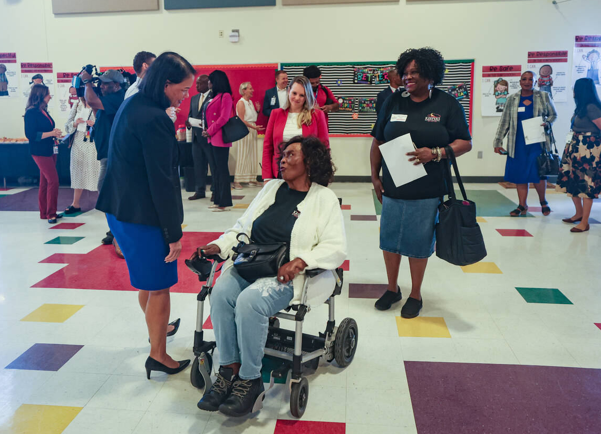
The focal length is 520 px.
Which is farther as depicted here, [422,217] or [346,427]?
[422,217]

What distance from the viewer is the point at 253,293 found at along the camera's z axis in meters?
2.16

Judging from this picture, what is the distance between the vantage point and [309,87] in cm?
384

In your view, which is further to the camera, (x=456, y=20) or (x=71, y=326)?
(x=456, y=20)

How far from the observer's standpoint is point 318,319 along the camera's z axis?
313 cm

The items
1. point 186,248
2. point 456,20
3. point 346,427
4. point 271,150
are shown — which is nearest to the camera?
point 346,427

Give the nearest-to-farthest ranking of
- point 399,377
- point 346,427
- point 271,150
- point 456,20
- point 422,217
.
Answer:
point 346,427 < point 399,377 < point 422,217 < point 271,150 < point 456,20

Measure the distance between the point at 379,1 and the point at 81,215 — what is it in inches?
204

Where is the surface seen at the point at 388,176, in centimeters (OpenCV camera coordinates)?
(53, -24, 313)

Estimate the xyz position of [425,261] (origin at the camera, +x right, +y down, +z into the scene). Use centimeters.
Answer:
(77, 27, 321)

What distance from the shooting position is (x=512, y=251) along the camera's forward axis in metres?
4.53

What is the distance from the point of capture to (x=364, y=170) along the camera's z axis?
8392 mm

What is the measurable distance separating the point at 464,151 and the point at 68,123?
4638 mm

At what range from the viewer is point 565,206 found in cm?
634

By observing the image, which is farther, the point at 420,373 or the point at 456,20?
the point at 456,20

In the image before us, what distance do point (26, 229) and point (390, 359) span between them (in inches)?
172

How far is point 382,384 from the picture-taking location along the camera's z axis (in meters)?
2.44

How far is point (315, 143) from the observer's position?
97.6 inches

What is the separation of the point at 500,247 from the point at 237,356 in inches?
127

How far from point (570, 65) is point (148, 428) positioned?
7.87m

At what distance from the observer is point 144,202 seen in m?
2.23

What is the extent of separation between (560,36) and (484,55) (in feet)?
3.58

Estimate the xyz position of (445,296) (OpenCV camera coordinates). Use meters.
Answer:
(0.98, 0.54, 3.53)
